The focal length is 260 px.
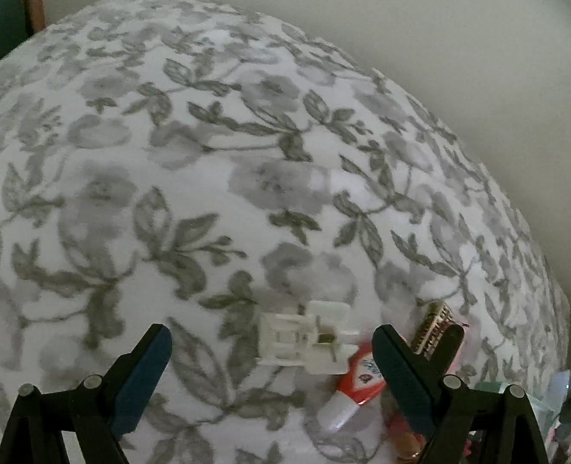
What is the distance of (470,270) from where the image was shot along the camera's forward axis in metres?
0.223

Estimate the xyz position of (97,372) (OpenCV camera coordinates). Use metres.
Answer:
(-0.111, 0.081, 0.110)

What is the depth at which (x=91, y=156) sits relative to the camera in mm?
159

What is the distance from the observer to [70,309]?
118 mm

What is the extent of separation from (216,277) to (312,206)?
0.284 ft

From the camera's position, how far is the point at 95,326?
0.121 metres

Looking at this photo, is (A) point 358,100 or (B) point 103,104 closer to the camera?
(B) point 103,104

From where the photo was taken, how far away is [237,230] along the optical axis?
17.1 cm

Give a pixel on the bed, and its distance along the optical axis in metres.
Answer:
(185, 174), 0.173 metres

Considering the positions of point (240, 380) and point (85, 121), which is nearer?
point (240, 380)

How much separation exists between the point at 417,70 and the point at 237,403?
46.0cm

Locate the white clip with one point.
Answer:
(305, 337)

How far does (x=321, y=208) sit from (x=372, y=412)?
0.509 ft

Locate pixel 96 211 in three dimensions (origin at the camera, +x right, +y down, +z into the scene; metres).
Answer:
(-0.128, -0.017, 0.146)

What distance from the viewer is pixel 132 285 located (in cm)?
13.8

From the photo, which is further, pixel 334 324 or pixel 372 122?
pixel 372 122

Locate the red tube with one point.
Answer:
(352, 385)

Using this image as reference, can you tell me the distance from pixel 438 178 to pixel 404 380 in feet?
0.834

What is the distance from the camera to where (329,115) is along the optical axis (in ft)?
0.804

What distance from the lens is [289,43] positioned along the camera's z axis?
0.966ft
